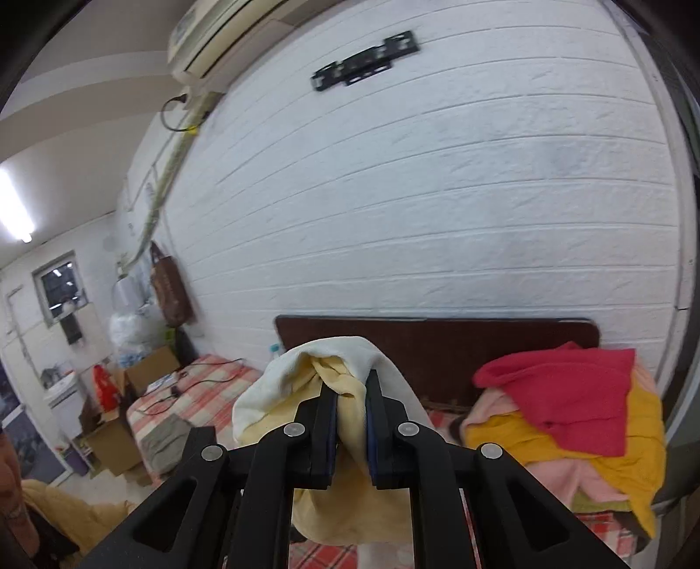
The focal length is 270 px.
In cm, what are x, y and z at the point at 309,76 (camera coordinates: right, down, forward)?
(-9.0, -50.8, 43.0)

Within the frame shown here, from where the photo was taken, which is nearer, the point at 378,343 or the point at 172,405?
the point at 378,343

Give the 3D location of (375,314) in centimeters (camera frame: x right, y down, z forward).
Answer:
(5.9, 1.7, 63.3)

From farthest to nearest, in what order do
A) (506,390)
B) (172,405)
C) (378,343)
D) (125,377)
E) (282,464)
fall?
(125,377), (172,405), (378,343), (506,390), (282,464)

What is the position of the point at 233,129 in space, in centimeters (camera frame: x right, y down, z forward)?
(-33.7, -51.1, 60.0)

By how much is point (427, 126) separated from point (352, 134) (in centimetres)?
15.4

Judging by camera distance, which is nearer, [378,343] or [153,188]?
[378,343]

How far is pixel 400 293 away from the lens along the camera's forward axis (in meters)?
0.57

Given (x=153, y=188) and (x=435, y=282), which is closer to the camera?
(x=435, y=282)

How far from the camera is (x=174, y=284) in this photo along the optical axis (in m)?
1.10

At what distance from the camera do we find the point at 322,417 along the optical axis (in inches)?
3.20

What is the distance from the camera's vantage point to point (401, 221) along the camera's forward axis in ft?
1.63

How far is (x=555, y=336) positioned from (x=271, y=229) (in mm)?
717

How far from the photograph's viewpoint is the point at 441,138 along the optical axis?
38.1 cm

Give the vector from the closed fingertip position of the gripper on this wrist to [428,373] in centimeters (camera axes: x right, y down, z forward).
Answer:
(18.0, 11.6, 46.4)

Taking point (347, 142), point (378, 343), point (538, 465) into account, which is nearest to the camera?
point (538, 465)

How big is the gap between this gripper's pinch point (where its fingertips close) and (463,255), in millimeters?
412

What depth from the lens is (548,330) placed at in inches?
15.61

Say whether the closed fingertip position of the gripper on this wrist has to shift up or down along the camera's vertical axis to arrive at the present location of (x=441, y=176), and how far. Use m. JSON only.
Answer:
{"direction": "up", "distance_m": 0.265}

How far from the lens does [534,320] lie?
0.41 metres

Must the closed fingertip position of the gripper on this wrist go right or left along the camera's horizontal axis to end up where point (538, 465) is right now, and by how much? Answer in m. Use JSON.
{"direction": "right", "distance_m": 0.287}

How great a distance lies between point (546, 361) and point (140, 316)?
1803 mm

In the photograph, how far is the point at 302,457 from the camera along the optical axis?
0.217 feet

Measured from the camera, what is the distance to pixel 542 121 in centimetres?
27.1

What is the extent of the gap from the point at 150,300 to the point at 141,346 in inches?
14.75

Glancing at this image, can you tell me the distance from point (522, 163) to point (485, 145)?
6.8 centimetres

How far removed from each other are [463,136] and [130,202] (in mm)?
1964
